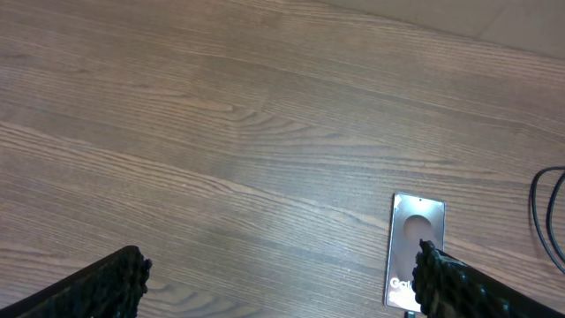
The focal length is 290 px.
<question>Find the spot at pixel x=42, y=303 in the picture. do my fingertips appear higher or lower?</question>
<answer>higher</answer>
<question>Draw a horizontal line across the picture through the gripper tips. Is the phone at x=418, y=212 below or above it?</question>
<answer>above</answer>
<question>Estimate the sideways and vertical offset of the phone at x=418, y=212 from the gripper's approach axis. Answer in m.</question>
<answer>0.205 m to the right; 0.190 m down</answer>
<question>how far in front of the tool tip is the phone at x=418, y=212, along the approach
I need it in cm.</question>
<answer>28.3 cm</answer>
